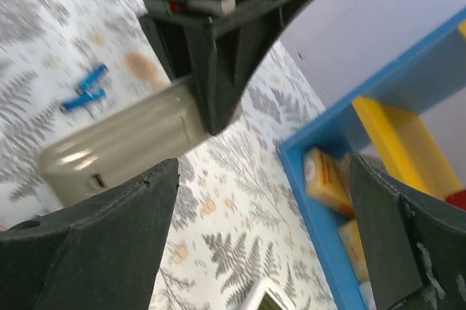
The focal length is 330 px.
Is the slim white remote control at x=267, y=302 within a radius of 100 millimetres around the gripper fingertips? (Y/N)
Answer:
N.
